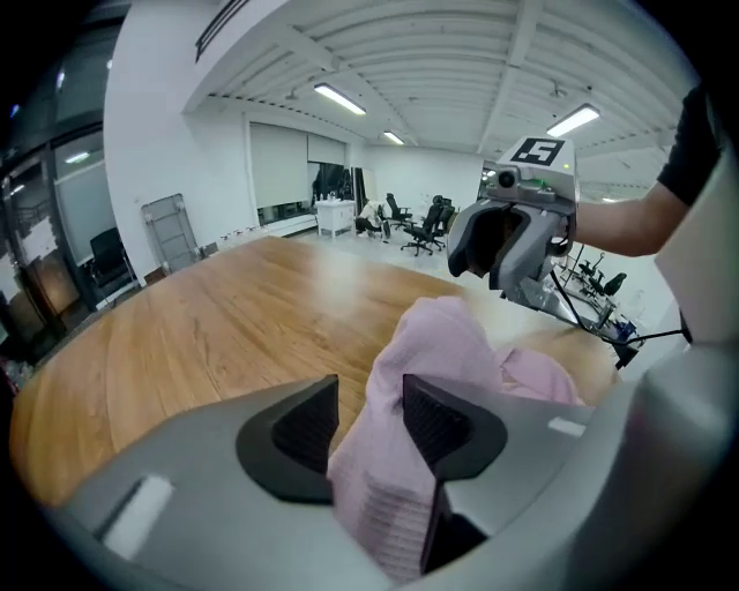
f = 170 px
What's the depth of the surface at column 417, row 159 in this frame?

about 472.3 centimetres

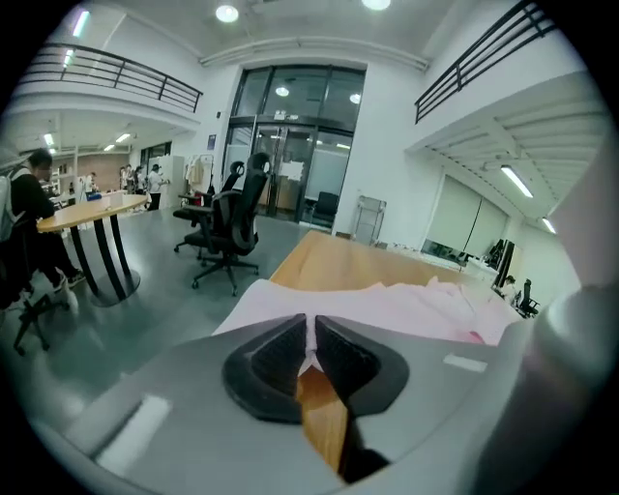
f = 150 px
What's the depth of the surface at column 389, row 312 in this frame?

about 22.9 centimetres

